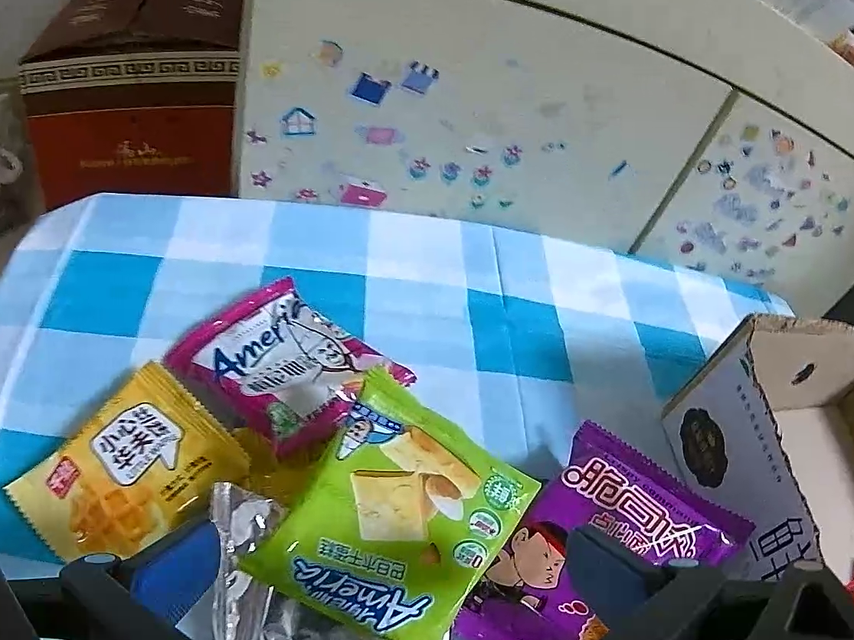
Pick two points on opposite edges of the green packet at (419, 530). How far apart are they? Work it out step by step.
True size ≈ 5.9 cm
Endpoints: (317, 471), (486, 569)
Size in pixels = √((486 - 317)² + (569 - 471)²) = 195 px
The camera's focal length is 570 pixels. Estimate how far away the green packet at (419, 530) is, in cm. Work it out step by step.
Distance = focal length × true size / size in pixels = 570 × 5.9 / 195 = 17.2 cm
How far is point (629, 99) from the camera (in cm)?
25.9
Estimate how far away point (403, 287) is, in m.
0.29
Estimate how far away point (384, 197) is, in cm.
31.4
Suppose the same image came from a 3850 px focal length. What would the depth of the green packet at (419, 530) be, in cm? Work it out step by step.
Distance = focal length × true size / size in pixels = 3850 × 5.9 / 195 = 116.5 cm
